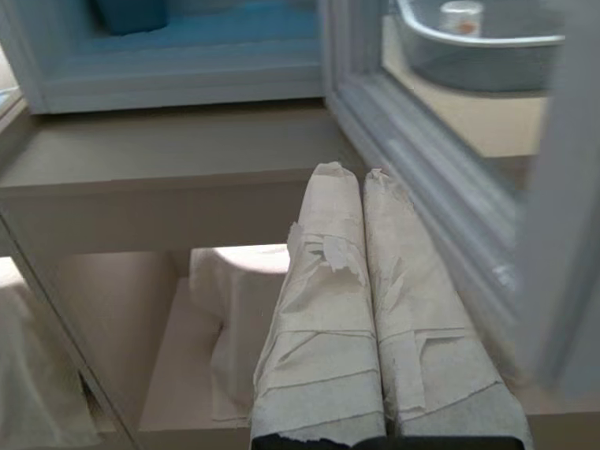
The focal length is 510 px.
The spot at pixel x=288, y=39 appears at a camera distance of 590 mm.
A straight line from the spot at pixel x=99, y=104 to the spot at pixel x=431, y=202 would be 411 mm long.
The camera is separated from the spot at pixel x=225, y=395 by 856 mm.
